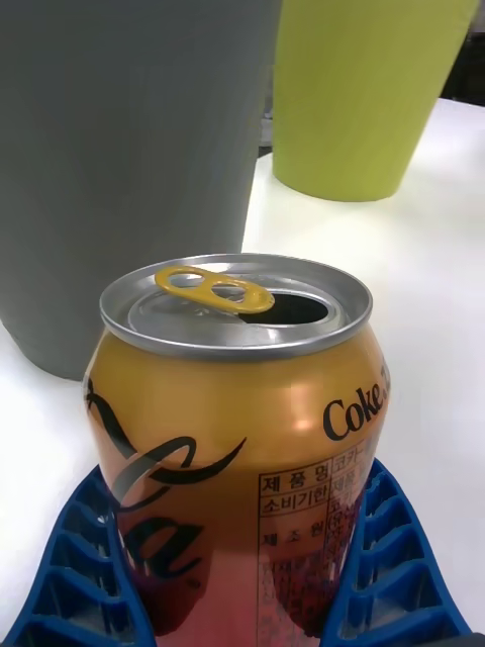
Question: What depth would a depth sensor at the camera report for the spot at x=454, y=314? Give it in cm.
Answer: Close to 31.4 centimeters.

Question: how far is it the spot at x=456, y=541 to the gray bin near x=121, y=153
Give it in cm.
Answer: It comes to 22.8 centimeters.

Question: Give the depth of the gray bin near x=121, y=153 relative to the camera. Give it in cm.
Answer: Estimated at 14.2 centimeters.

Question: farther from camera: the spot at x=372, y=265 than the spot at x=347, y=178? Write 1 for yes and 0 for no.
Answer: 0

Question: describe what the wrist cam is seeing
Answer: An orange-gold drink can with Korean text on its label sits between two blue ribbed gripper fingers. Behind it on a white surface are a large gray container and a yellow-green one.

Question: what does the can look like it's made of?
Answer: Thin metal, likely aluminum

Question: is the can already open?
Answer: Yes, there's a dark opening in its lid.

